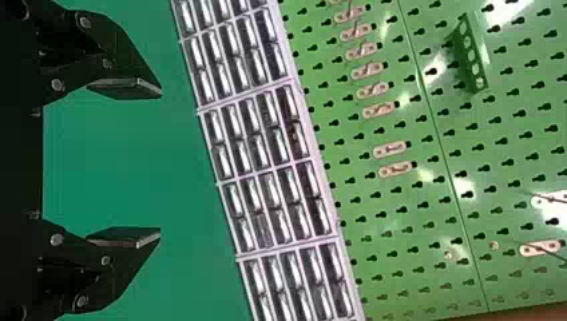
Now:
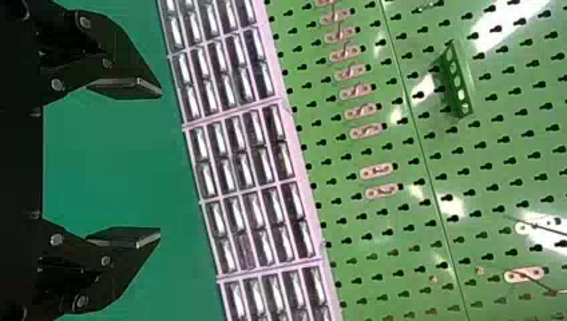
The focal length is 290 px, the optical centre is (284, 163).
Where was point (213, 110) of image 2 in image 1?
[226, 93]
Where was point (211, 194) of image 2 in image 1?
[228, 176]
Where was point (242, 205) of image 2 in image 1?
[259, 185]
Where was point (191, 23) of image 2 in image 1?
[202, 7]
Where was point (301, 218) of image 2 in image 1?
[317, 196]
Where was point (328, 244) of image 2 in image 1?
[342, 222]
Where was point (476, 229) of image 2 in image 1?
[491, 204]
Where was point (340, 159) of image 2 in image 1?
[353, 139]
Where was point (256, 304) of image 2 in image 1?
[275, 280]
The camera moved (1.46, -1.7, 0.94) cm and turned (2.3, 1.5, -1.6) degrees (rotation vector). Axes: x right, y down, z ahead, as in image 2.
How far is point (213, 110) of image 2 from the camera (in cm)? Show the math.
In image 1: (226, 93)
Lens distortion: small
Without the rotation = (226, 93) rotated by (-2.3, -1.5, 1.6) degrees = (220, 103)
Parallax in x = 220 - 213 = 7 px, too small to triangulate
Depth by eye ≈ 60.7 cm
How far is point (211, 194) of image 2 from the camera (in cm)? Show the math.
In image 1: (228, 176)
Lens distortion: small
Without the rotation = (228, 176) rotated by (-2.3, -1.5, 1.6) degrees = (219, 186)
Parallax in x = 219 - 211 = 8 px, too small to triangulate
Depth by eye ≈ 60.2 cm
